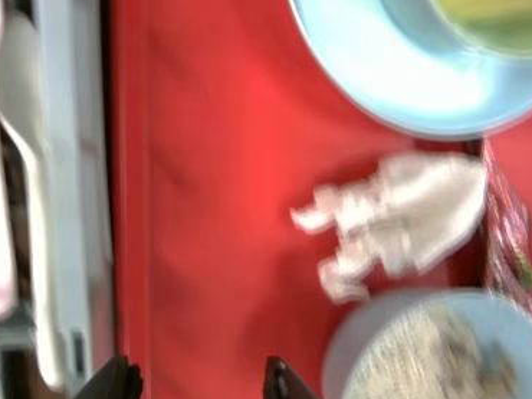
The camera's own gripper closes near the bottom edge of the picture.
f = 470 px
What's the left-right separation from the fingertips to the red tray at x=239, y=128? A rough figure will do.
20 mm right, roughly.

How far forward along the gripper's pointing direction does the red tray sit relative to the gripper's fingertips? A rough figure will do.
161 mm forward.

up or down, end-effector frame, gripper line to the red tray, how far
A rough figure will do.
7 mm up relative to the gripper axis.

